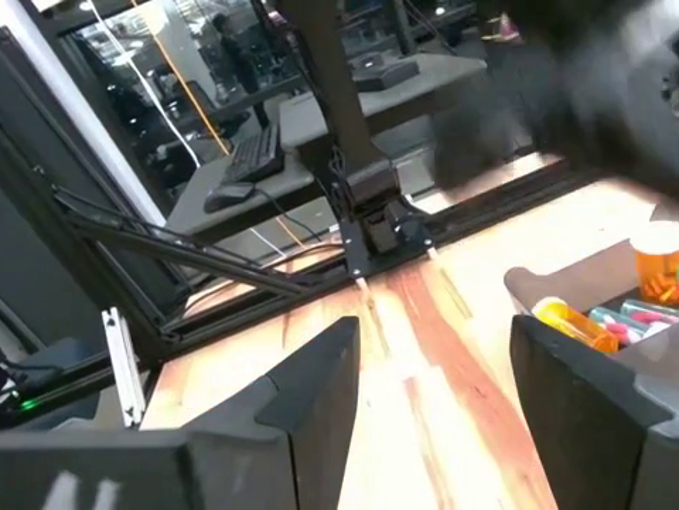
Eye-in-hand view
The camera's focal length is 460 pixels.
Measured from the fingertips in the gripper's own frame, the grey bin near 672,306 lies 24.2cm to the right, 13.8cm down and 28.3cm forward.
